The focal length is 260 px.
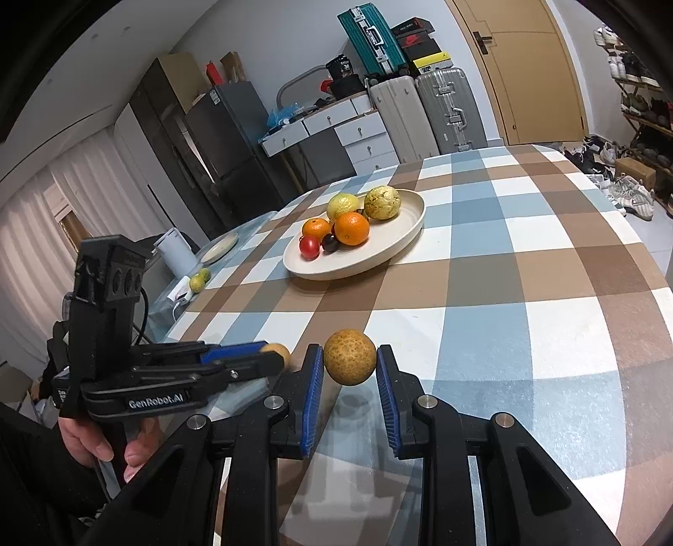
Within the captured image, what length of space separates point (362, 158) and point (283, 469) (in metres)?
1.963

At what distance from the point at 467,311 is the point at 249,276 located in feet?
1.163

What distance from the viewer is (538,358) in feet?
0.420

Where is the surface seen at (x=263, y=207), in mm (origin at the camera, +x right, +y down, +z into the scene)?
(-804, -784, 2266)

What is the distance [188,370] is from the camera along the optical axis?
0.410 feet

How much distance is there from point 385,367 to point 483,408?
0.257 ft

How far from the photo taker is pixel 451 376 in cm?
15.1

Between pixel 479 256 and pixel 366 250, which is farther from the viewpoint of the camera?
pixel 366 250

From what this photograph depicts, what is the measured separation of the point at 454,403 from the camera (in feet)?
0.448

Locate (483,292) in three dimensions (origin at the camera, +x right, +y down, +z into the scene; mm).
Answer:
(109, 1, 190)

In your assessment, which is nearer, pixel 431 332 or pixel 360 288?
pixel 431 332

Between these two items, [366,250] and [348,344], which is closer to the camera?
[348,344]

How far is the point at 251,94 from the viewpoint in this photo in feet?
5.914

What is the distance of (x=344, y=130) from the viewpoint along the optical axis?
161.5 cm

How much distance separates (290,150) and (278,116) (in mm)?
378

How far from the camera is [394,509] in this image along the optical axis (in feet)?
0.329

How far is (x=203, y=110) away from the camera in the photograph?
160.8 cm

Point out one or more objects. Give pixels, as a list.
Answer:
- wooden door (530, 71)
